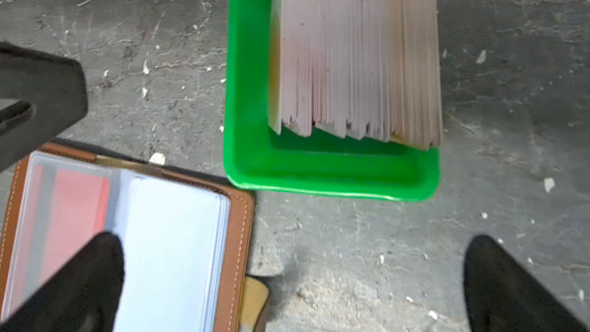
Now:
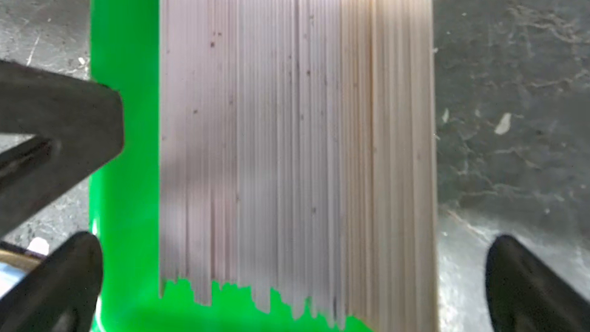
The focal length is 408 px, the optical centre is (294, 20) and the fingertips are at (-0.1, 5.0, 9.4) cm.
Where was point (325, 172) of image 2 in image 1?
[377, 52]
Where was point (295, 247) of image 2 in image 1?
[360, 95]
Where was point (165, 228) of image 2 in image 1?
[283, 91]
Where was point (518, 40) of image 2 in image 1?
[488, 4]
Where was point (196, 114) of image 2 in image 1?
[302, 25]
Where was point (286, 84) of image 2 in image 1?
[355, 6]
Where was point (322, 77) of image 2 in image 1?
[375, 1]
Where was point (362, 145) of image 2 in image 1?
[398, 36]
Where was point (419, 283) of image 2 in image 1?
[430, 110]
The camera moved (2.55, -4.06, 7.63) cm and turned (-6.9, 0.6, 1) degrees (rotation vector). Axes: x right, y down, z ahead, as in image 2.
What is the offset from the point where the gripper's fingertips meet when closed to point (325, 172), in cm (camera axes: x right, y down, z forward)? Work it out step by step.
Match in image 1: (377, 52)
Lens distortion: small
Without the rotation = (377, 52) rotated by (6.9, -0.6, -1) degrees = (373, 1)
Disparity in y = 1 - 172 = -171 px
Pixels from centre = 1 - 20 = -19 px
Depth = (focal length · move down - pixels from centre · move ahead) / disparity = (408 · (-4.06) - (-19) · 7.63) / (-171) = (-1656.48 - (-144.97)) / (-171) = -1511.51 / (-171) = 8.8 cm
Right of the camera ≈ 0.7 cm
Down from the camera ≈ 3.1 cm
From the fingertips = (right, down, depth) - fingertips = (0.7, 3.1, 8.8) - (-0.1, 5.0, 9.4) = (0.8, -1.9, -0.6) cm
Between the fingers? no
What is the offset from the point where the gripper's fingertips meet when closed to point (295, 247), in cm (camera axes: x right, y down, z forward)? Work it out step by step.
Match in image 1: (360, 95)
Lens distortion: small
Without the rotation = (360, 95) rotated by (6.9, -0.6, -1) degrees = (356, 44)
Disparity in y = 44 - 247 = -203 px
Pixels from centre = 44 - 20 = 24 px
Depth = (focal length · move down - pixels from centre · move ahead) / disparity = (408 · (-4.06) - 24 · 7.63) / (-203) = (-1656.48 - 183.12) / (-203) = -1839.6 / (-203) = 9.1 cm
Right of the camera ≈ 0.0 cm
Down from the camera ≈ 4.7 cm
From the fingertips = (right, down, depth) - fingertips = (0.0, 4.7, 9.1) - (-0.1, 5.0, 9.4) = (0.1, -0.3, -0.3) cm
Between the fingers? yes
